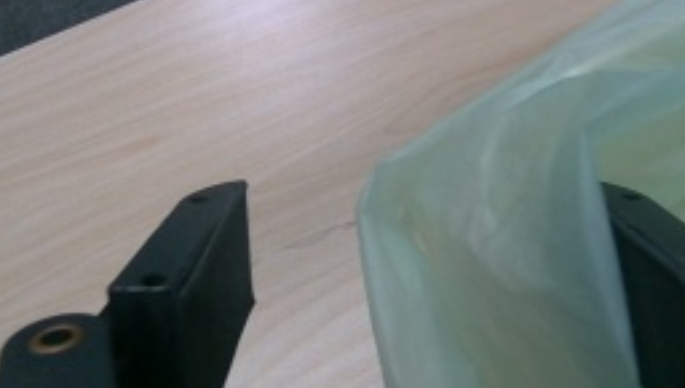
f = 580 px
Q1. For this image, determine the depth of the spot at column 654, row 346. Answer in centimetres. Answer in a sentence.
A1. The distance between the lens and the spot at column 654, row 346 is 7.5 centimetres.

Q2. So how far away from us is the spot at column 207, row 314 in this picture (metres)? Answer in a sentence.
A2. From the lens, the spot at column 207, row 314 is about 0.082 metres away.

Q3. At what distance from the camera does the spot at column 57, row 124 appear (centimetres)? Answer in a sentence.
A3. The estimated depth of the spot at column 57, row 124 from the camera is 33.0 centimetres.

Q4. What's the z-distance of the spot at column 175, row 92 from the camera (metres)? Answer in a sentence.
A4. The spot at column 175, row 92 lies at roughly 0.326 metres from the camera.

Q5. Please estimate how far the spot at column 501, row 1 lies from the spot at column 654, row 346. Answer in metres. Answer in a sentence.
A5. The real-world distance between the spot at column 501, row 1 and the spot at column 654, row 346 is approximately 0.278 metres.

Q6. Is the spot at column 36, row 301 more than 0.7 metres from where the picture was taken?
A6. no

